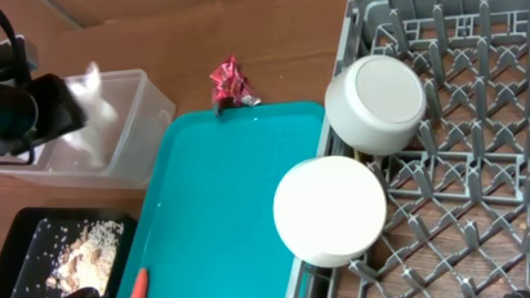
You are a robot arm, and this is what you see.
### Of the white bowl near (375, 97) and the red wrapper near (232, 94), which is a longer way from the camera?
red wrapper

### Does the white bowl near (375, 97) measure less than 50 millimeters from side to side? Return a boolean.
false

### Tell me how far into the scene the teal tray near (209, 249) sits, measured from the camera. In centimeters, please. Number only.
58.7

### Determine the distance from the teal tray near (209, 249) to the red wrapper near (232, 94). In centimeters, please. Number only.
23.9

